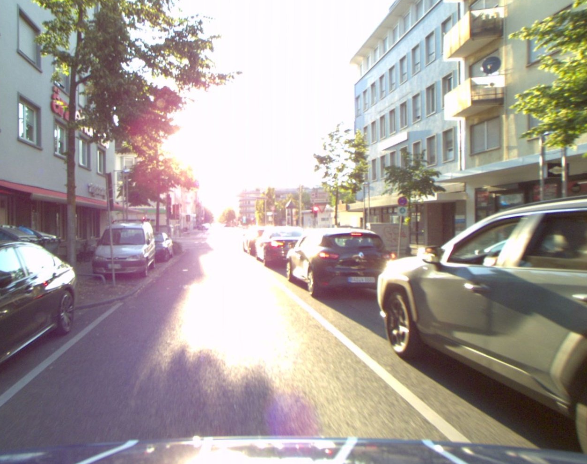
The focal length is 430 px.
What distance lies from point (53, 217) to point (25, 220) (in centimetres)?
260

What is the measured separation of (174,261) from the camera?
1930 cm

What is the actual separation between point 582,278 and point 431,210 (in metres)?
25.9

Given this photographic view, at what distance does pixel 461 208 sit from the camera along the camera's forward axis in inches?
974

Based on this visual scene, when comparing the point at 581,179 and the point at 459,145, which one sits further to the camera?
the point at 459,145

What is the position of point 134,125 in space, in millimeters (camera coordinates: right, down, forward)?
(-3162, -2112, 7926)

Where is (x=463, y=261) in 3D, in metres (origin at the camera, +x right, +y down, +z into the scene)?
(1.38, 0.25, 4.02)

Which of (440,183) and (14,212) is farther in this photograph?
(440,183)

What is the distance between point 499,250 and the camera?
3889 millimetres

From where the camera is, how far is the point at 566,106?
10.8 metres

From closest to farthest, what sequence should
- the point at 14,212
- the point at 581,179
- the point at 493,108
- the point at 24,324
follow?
1. the point at 24,324
2. the point at 14,212
3. the point at 581,179
4. the point at 493,108

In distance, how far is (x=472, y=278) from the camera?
4.41m

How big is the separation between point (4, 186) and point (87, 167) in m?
10.4

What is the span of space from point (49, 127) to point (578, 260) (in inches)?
706

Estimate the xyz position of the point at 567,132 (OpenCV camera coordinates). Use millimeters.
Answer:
(5622, -2128, 10407)

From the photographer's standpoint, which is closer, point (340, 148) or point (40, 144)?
point (40, 144)

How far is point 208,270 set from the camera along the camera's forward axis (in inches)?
598

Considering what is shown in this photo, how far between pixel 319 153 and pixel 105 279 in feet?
70.2

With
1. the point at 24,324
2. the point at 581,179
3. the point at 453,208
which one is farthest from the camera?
the point at 453,208

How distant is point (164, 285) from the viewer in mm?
11737

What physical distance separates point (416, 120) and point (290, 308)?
79.1 ft

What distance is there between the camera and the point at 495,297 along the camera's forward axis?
139 inches

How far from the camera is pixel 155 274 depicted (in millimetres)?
14093
